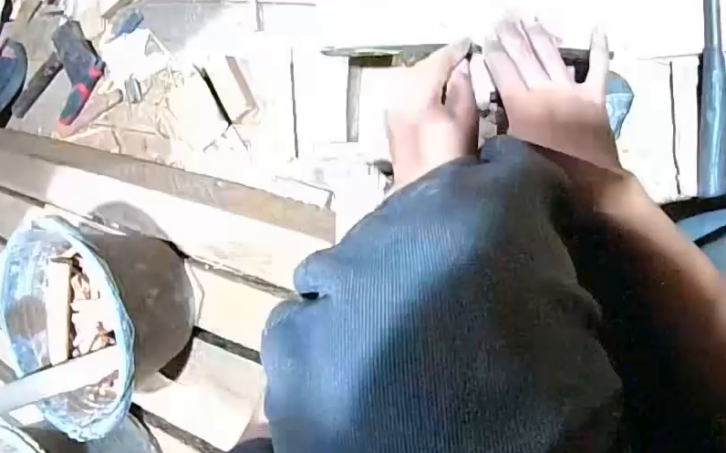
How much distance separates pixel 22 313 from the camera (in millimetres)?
612

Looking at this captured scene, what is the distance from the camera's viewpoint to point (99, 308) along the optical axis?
1.947 feet

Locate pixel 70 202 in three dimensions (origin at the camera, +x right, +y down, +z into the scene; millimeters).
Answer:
(-439, -50, 755)

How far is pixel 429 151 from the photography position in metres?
0.428

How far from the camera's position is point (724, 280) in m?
0.314

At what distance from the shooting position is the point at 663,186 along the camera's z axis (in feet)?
1.818

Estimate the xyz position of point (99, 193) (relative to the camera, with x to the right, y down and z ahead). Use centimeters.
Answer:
(-37.2, -5.7, 72.8)

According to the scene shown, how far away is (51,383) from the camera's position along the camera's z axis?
0.581 m

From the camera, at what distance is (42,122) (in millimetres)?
991

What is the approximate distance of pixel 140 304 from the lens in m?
0.558

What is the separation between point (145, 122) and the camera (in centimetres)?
84.4

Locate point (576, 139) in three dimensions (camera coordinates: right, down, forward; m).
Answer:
(0.155, -0.068, 0.390)
